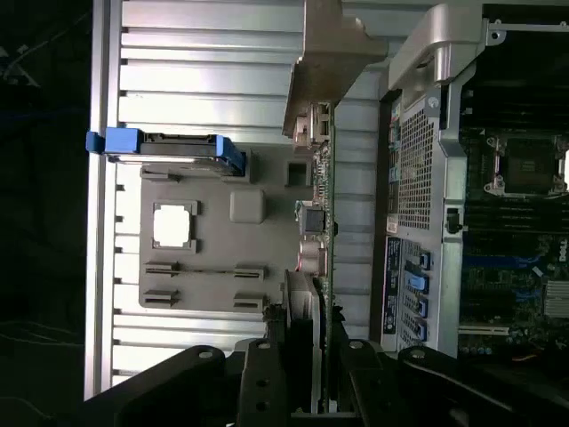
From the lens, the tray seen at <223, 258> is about 438 mm away.
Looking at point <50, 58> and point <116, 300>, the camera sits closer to point <116, 300>.
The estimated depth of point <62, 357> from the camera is 1355 mm.
